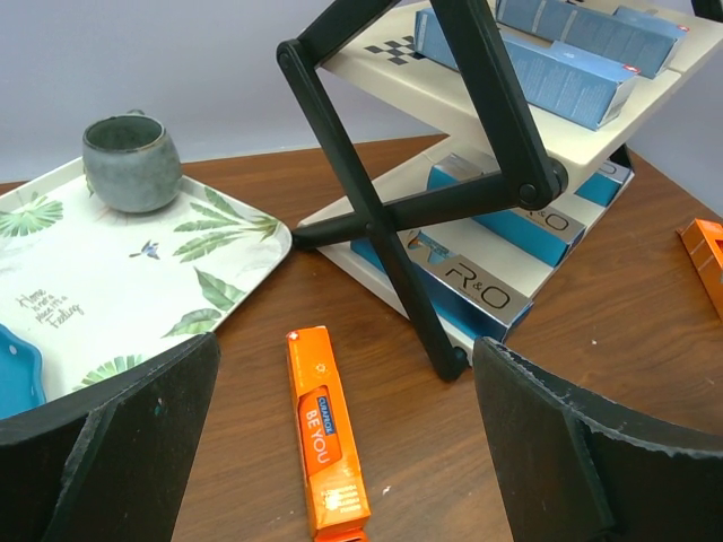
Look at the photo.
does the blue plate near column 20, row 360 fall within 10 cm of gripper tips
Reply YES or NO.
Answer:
NO
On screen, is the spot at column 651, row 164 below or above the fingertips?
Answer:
above
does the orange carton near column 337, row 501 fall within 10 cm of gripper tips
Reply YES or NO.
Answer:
NO
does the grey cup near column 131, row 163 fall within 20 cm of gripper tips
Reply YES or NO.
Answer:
NO
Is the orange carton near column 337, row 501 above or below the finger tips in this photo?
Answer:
below
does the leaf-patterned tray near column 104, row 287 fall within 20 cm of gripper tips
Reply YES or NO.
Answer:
NO
